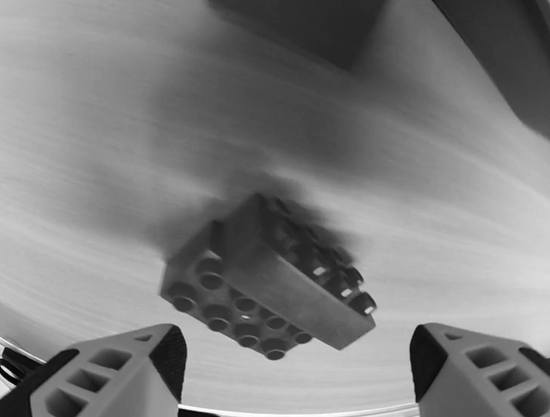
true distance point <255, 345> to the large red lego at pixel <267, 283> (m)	0.043
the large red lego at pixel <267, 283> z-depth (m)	0.095
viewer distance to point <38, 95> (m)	0.084
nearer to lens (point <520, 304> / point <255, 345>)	point <255, 345>
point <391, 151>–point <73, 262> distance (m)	0.142
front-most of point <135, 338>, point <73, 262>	point <135, 338>
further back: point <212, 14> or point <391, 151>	point <391, 151>
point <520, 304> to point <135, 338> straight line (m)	0.271
